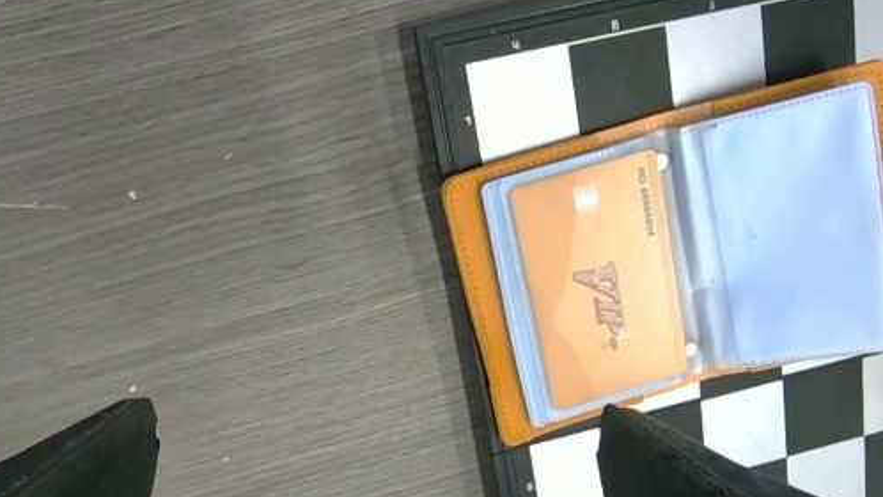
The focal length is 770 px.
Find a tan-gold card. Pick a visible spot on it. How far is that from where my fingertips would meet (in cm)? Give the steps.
Where the fingertips would meet: pixel (371, 414), depth ≈ 14.9 cm
Tan-gold card: pixel (594, 212), depth ≈ 26.7 cm
Ahead = object depth - fingertip depth = 26.7 - 14.9 = 11.8 cm
Right of the fingertips ≈ 7.5 cm
Down from the fingertips ≈ -5.6 cm
Distance = sqrt(ahead^2 + right^2 + down^2) = sqrt(11.8^2 + 7.5^2 + (-5.6)^2) = 15.1 cm
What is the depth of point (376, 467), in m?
0.316
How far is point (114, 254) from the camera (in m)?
0.278
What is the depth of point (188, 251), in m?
0.281
